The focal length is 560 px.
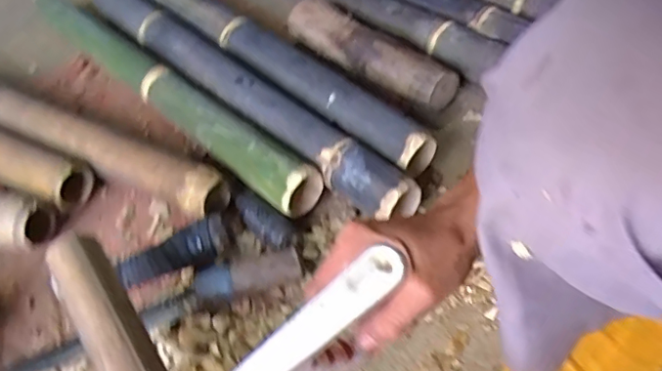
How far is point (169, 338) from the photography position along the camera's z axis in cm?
53.3

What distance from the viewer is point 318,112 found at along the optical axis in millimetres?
642

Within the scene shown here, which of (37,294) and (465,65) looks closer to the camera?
(37,294)

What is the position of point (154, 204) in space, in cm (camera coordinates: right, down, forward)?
(-20.2, 2.2, 62.7)

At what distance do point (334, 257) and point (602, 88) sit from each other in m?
0.202

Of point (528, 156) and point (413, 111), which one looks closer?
point (528, 156)

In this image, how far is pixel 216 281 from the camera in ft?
1.831

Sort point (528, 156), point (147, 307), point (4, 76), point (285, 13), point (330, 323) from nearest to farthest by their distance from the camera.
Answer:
point (528, 156) < point (330, 323) < point (147, 307) < point (285, 13) < point (4, 76)

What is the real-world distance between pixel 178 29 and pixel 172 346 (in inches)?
16.49

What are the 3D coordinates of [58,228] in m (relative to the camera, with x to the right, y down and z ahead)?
(-0.306, 0.049, 0.613)

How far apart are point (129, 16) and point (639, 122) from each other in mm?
770

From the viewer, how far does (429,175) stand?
63.7 centimetres

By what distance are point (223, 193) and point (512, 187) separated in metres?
0.444

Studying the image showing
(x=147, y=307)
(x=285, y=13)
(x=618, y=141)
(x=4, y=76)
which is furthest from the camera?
(x=4, y=76)

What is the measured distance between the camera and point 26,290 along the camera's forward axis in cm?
59.5

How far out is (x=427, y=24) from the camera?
725 millimetres

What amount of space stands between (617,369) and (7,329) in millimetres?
563

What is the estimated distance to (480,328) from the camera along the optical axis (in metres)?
0.528

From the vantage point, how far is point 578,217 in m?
0.183

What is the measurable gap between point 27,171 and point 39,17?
0.315 meters

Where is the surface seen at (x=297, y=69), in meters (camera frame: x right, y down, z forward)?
(-0.041, -0.142, 0.680)

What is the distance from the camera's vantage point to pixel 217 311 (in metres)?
0.552
